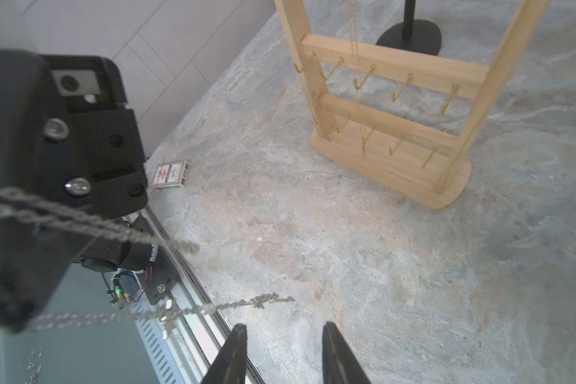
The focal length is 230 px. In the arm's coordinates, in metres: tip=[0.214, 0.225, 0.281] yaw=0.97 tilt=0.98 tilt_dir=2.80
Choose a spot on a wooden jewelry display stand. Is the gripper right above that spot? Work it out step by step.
Wooden jewelry display stand: pixel (392, 65)
Going straight down, the gripper lands at: (354, 329)
Gap right in the picture: about 0.085 m
Gap up in the picture: about 0.222 m
Picture right, in the arm's axes = (cos(yaw), sin(yaw)) = (cos(0.97), sin(0.97)) = (0.565, 0.825)
Picture up, in the arm's axes = (-sin(yaw), cos(yaw)) = (-0.825, 0.565)
Move = gap right * picture right + gap up * picture up = 0.085 * (0.565, 0.825) + 0.222 * (-0.825, 0.565) = (-0.135, 0.196) m
New position = tip + move = (0.214, 0.225) + (-0.135, 0.196) = (0.079, 0.421) m
Length of the move = sqrt((-0.135)^2 + 0.196^2) = 0.238 m
Lined up (within 0.02 m)? 0.238 >= 0.02, so no
